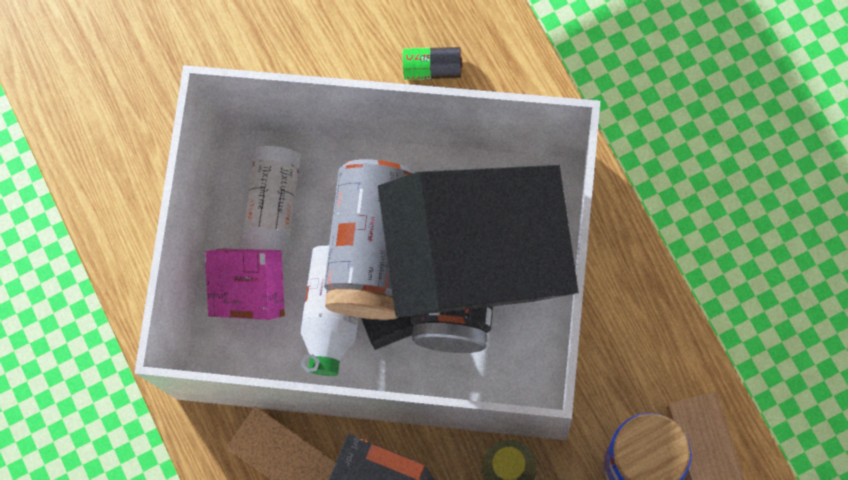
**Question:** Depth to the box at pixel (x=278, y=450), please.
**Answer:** 1.49 m

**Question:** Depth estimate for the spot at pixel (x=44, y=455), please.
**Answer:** 2.25 m

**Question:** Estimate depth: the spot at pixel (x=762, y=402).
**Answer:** 2.21 m

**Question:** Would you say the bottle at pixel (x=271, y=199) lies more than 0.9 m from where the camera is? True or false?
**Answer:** True

